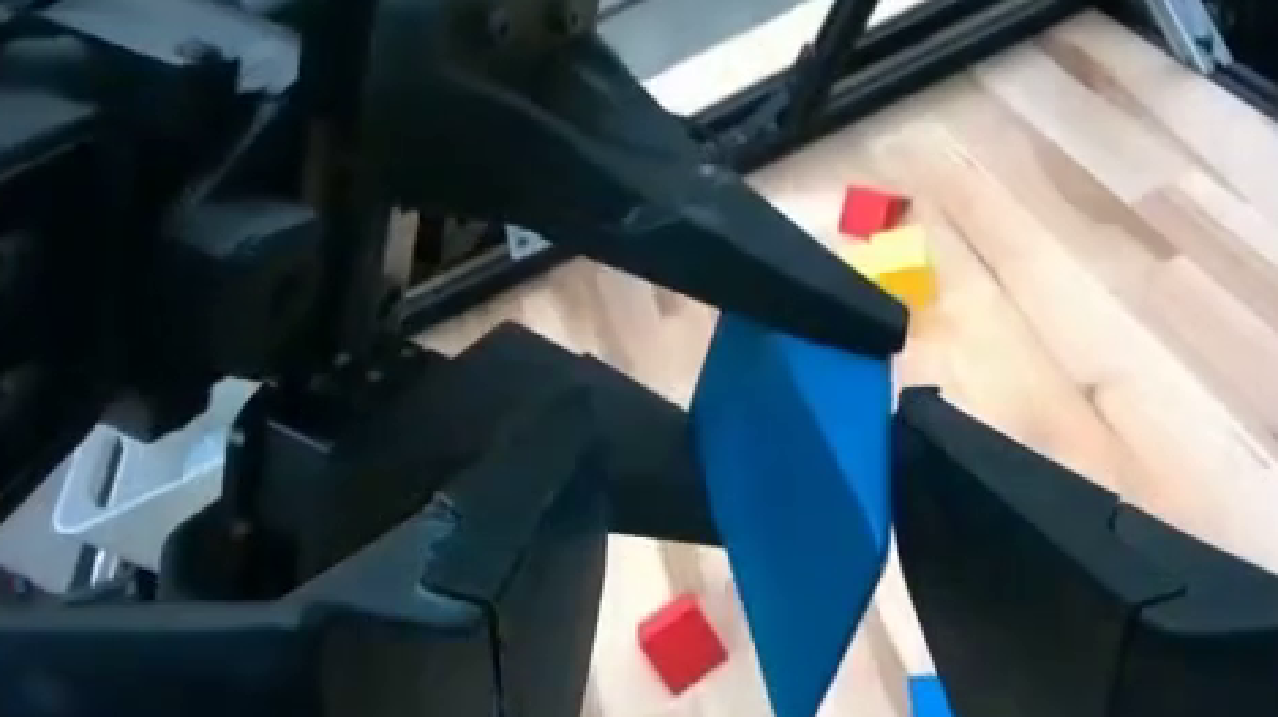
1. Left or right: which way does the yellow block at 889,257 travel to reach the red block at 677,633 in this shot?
left
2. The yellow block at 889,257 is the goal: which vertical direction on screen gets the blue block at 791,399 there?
up
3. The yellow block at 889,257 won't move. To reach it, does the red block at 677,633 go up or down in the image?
up
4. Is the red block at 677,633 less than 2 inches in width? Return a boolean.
true
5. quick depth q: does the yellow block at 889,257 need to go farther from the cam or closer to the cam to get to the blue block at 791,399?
closer
